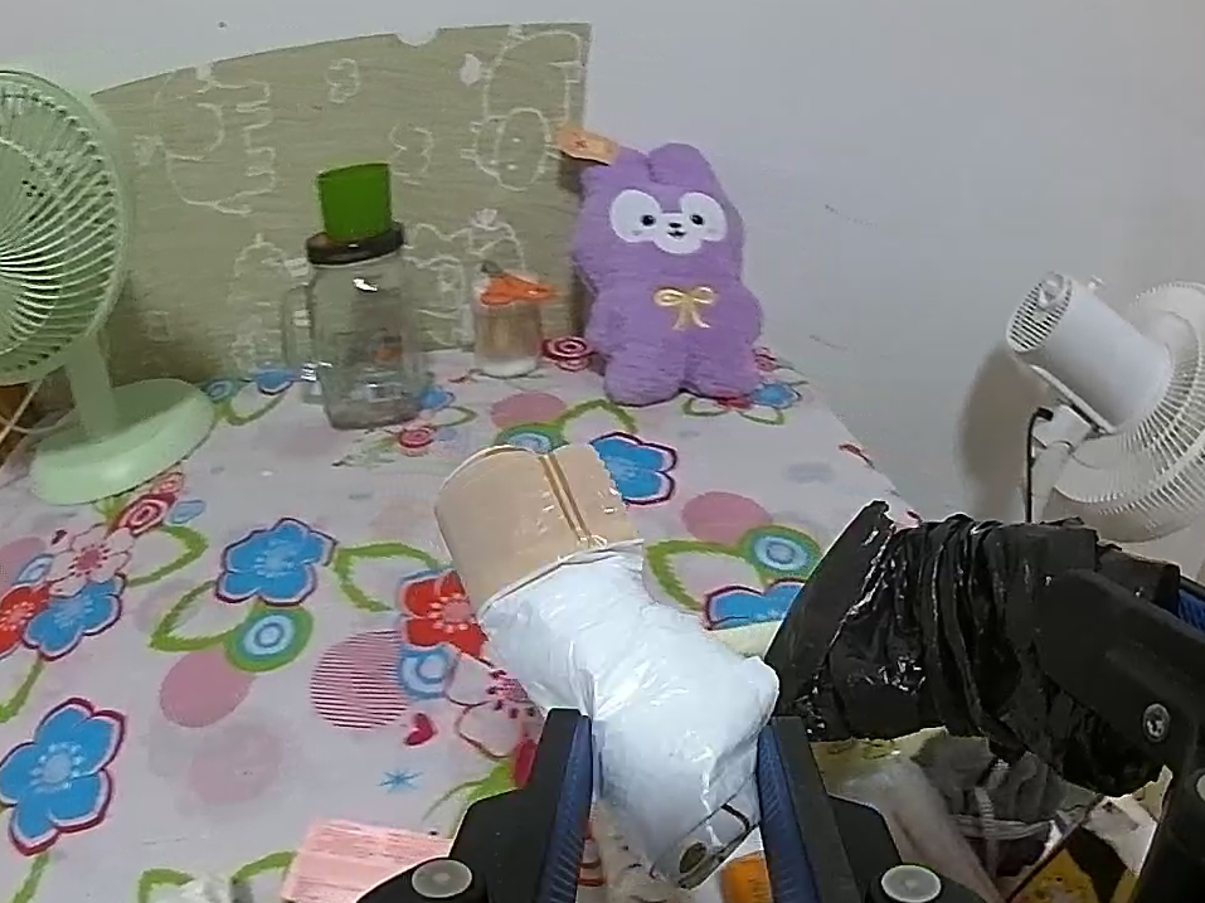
Prompt: Which arrow key, left or right, moves a cursor on this image from the small pink packet near (351, 864) toward the wrapped roll?
Response: right

Prompt: If a horizontal line sweeps up the photo from its bottom edge, which would it touch first, the wrapped roll or the small pink packet near (351, 864)?
Response: the small pink packet

Prompt: Switching sharp focus from the wrapped roll to the small pink packet near (351, 864), should the focus distance move nearer or farther?
Response: farther

Prompt: Hauling the small pink packet near (351, 864) over to the purple plush rabbit, which side of the small pink packet near (351, 864) is the trailing side, right or left?
Response: left

Prompt: If the image centre were the origin and the x-axis pointed left, would the green patterned board near (408, 121)'s x value be negative or positive?
Response: positive

Prompt: If the purple plush rabbit is ranked as more distant from the camera than the wrapped roll, is that ranking wrong or correct?
Response: correct

